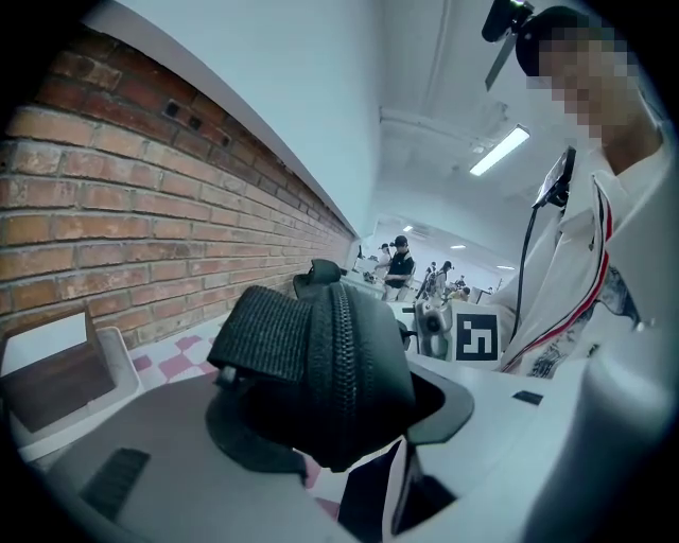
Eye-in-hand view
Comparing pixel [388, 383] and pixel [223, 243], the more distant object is pixel [223, 243].
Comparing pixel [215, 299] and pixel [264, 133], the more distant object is pixel [215, 299].
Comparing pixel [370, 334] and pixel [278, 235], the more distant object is pixel [278, 235].
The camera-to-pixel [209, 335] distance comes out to 0.44 meters.
